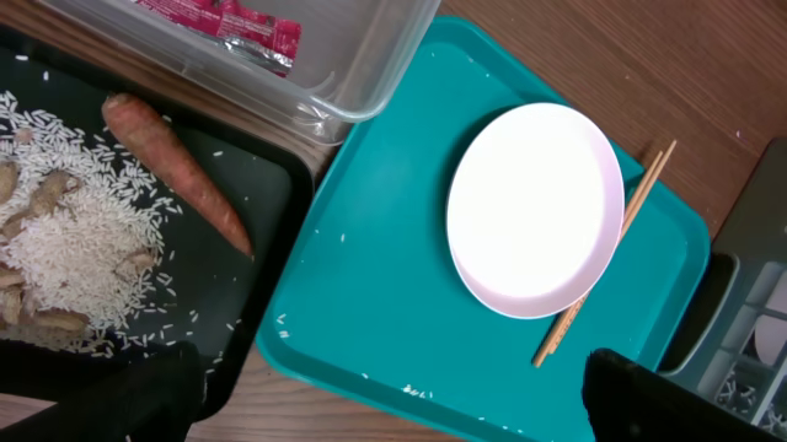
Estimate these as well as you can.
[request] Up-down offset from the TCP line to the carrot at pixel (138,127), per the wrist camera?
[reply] Just 2.0 centimeters up.
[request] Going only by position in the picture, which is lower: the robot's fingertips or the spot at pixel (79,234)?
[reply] The robot's fingertips are lower in the picture.
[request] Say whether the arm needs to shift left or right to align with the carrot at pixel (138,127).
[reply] Left.
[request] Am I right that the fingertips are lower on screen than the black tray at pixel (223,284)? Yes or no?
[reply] Yes.
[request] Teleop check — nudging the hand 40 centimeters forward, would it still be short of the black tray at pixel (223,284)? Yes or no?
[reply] no
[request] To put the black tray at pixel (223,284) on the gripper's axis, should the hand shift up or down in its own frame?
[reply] It's down in the gripper's frame.
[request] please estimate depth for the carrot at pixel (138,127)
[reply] Estimated at 23.3 centimeters.
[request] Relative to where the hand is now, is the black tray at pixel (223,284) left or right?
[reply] Going by the photo, left.
